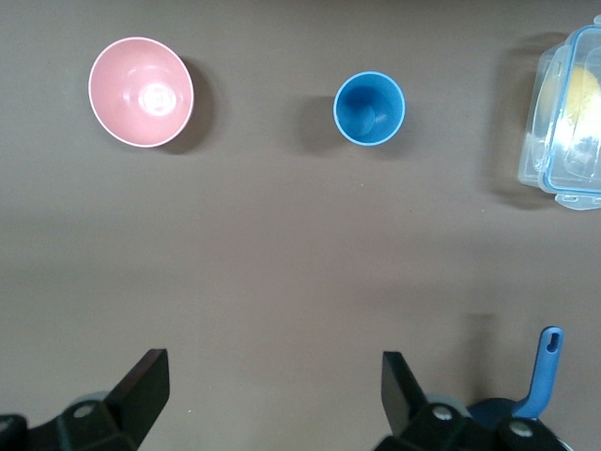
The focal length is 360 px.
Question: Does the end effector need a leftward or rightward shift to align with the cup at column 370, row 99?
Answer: right

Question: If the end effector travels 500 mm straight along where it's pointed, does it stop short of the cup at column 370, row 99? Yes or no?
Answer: no

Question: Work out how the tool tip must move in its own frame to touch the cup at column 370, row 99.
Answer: right 106 mm, up 194 mm and forward 353 mm

